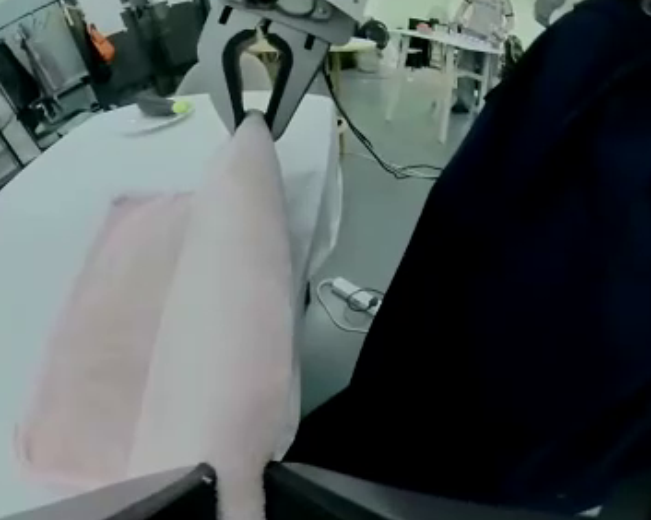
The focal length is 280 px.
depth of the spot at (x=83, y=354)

~16 cm.

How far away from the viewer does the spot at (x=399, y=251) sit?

~139 cm.

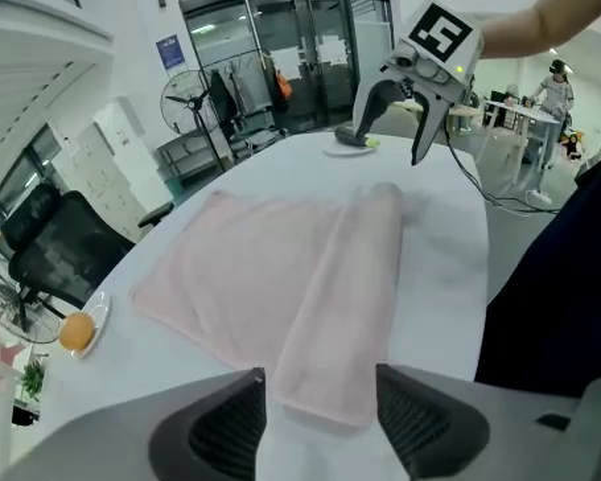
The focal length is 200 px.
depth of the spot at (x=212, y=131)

~262 cm.

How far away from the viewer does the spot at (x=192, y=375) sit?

~19 cm.

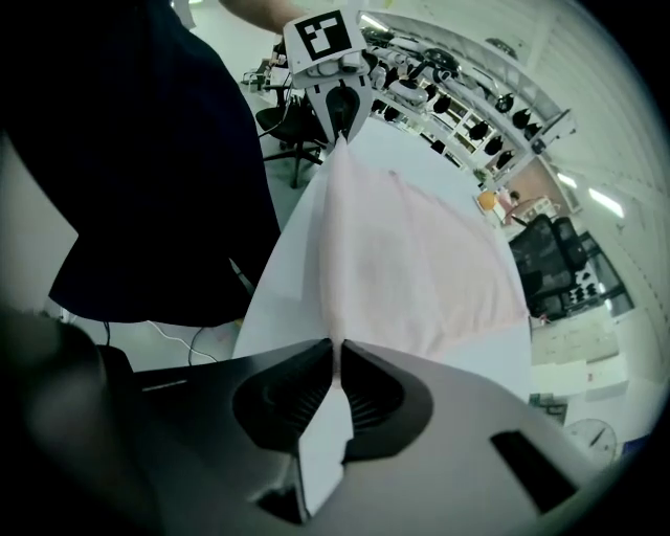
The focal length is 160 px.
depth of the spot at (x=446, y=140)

~95 cm.

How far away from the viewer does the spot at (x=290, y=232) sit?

~17 cm.

